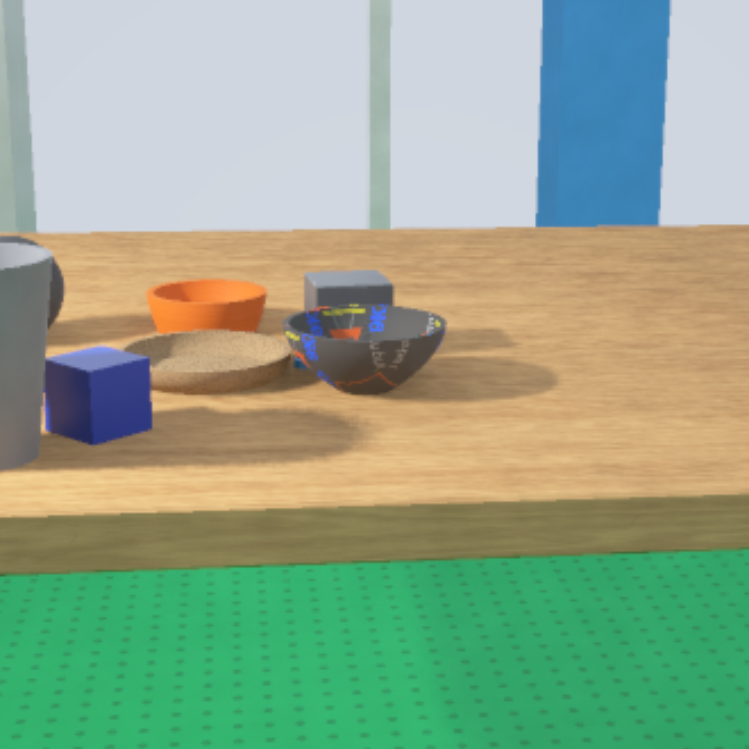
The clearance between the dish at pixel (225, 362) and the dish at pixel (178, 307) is 3.1 centimetres.
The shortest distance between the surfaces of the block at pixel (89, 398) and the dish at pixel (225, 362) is 4.2 centimetres.
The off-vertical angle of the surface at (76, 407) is 0 degrees.
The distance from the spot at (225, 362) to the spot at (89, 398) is 16.6 centimetres.
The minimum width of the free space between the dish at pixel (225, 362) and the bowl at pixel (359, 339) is 0.9 centimetres.
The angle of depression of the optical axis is 15 degrees.
